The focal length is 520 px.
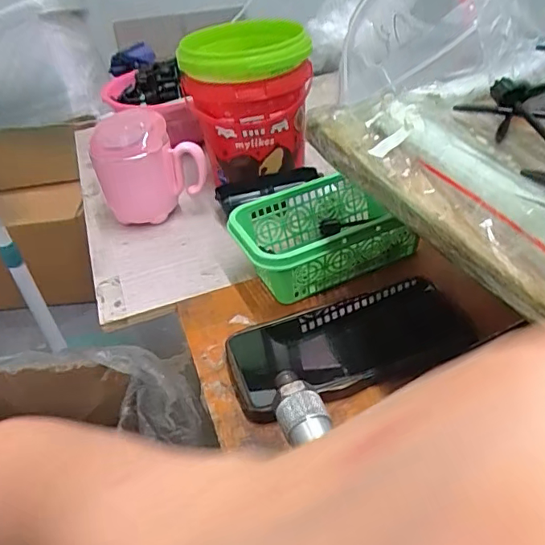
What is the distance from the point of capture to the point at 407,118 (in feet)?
1.021

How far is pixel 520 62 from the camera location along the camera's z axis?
1.147 ft

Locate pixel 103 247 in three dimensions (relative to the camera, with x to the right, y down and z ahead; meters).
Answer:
(-0.173, -0.025, 0.535)

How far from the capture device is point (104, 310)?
17.54 inches

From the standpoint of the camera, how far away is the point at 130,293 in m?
0.468

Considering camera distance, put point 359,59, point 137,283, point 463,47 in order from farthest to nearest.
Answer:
point 359,59 > point 137,283 > point 463,47

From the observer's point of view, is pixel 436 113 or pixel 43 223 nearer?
pixel 436 113

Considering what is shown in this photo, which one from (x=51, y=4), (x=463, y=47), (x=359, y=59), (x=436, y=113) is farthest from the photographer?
(x=51, y=4)

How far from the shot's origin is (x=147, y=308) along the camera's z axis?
44.5 centimetres

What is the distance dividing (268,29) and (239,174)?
0.152 meters

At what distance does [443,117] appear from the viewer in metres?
0.311

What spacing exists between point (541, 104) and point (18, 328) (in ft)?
5.719

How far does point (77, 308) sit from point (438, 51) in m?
1.454

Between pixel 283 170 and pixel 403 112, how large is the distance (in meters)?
0.246

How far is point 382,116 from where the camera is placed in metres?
0.328

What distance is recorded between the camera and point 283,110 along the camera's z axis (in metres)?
0.520

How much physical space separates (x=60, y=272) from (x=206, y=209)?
116.6cm

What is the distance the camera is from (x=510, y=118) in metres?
0.303

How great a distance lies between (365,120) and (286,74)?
197 mm

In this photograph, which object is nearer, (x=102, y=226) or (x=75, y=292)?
(x=102, y=226)

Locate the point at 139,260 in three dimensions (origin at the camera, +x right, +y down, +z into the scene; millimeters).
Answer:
(-130, -11, 511)

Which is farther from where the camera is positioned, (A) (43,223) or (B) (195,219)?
(A) (43,223)

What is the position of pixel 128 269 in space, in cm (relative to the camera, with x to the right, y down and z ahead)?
(-13.8, -0.3, 50.0)
